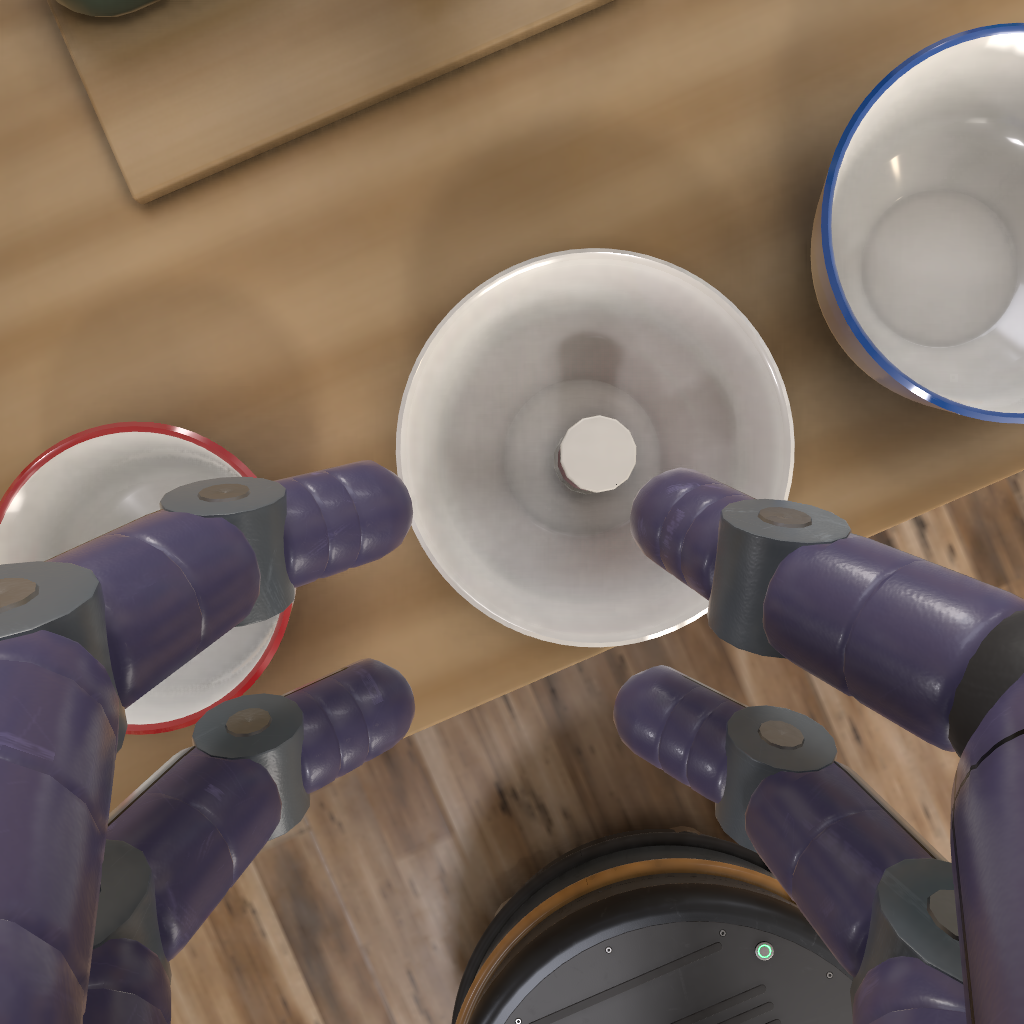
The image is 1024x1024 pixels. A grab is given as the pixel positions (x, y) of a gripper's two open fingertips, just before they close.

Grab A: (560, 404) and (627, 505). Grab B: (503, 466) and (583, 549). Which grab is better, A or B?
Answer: A

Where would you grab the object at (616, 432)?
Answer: [[560, 405], [618, 511]]

